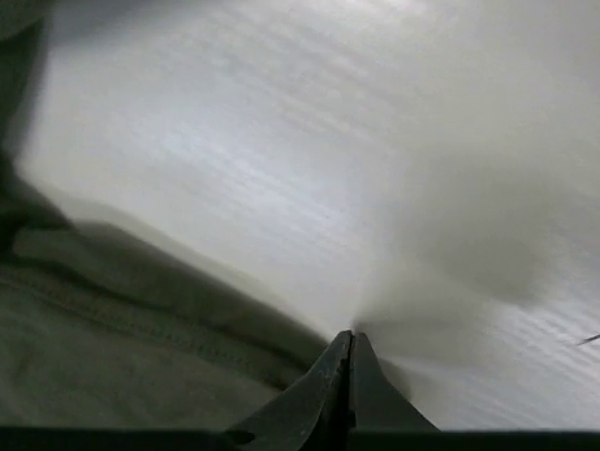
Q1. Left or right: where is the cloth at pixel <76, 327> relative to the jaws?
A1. left

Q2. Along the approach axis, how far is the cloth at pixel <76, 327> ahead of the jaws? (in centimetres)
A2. 0.6 cm

